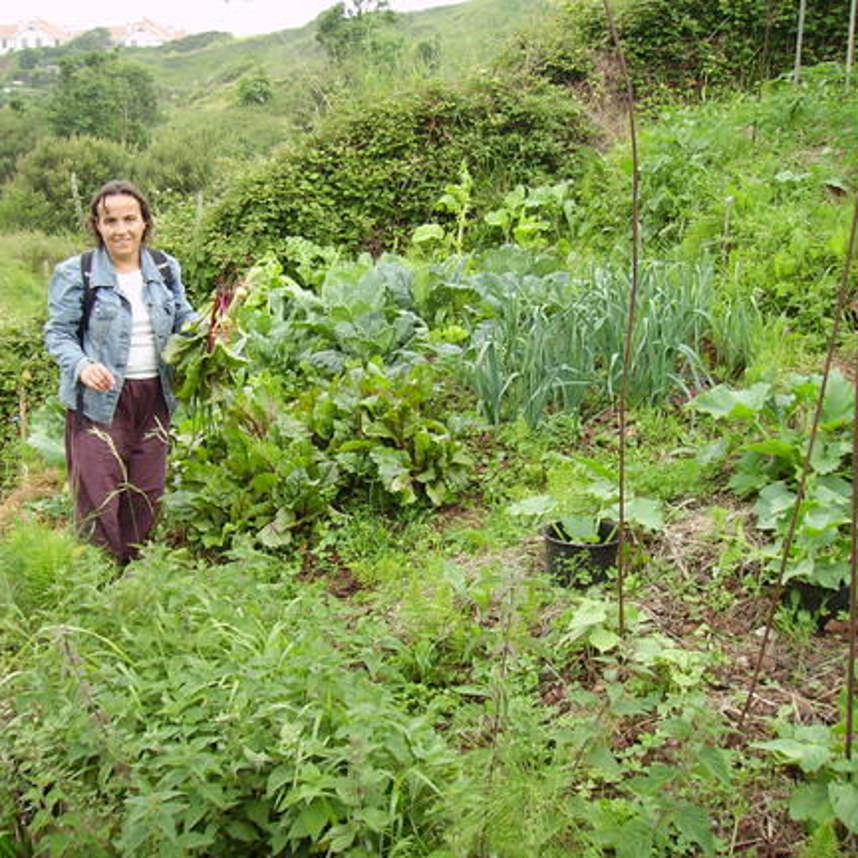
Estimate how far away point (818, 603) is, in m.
2.320
